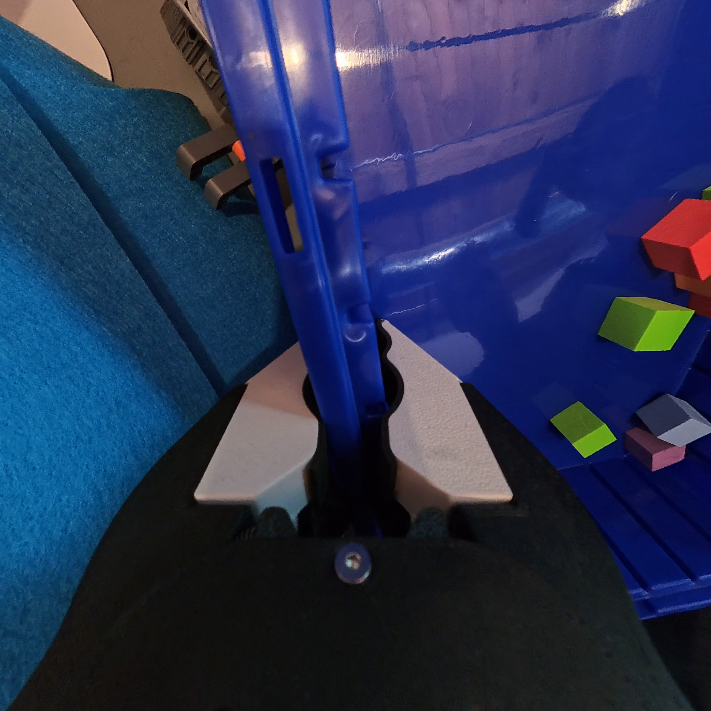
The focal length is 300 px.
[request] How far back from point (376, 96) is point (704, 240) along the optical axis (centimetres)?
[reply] 2.0 centimetres
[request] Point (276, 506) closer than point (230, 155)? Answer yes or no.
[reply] Yes
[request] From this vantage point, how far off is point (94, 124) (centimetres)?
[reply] 12.4 centimetres
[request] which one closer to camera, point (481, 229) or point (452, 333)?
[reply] Point (481, 229)
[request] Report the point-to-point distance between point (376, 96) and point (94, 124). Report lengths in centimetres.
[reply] 11.8 centimetres
